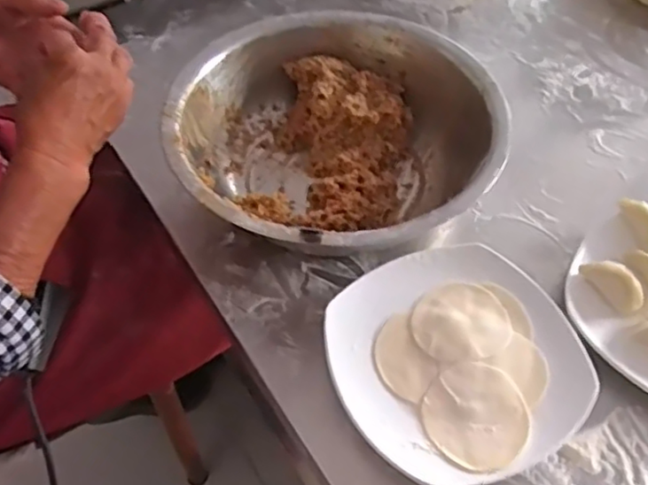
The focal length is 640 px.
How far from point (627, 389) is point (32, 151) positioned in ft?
1.495

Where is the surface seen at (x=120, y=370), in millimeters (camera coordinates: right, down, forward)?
(-188, 118, 597)

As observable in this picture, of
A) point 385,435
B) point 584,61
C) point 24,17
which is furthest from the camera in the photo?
point 584,61

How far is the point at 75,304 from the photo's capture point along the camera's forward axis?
1.885ft

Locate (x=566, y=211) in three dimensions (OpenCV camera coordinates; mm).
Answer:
(220, -28, 570)

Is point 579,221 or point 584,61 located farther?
point 584,61

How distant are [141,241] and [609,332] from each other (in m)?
0.427

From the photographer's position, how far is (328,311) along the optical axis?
0.483 meters

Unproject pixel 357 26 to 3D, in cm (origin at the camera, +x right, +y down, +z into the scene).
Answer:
(3.3, -21.2, 61.6)

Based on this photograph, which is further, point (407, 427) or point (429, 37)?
point (429, 37)

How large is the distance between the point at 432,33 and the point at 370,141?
0.120 m

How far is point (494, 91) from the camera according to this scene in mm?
546

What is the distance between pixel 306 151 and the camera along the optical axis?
2.009 feet

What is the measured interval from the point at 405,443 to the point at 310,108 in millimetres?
313

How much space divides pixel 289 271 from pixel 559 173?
277mm

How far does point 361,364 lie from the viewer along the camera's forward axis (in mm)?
466

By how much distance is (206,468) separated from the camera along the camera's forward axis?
1050 mm

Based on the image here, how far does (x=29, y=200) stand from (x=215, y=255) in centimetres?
16.0

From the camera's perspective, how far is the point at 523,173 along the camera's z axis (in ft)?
1.964

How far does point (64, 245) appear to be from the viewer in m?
0.582

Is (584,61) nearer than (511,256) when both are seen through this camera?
No

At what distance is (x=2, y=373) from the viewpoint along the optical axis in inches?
17.03

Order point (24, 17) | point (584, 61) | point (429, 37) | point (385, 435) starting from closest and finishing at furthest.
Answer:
point (385, 435), point (24, 17), point (429, 37), point (584, 61)
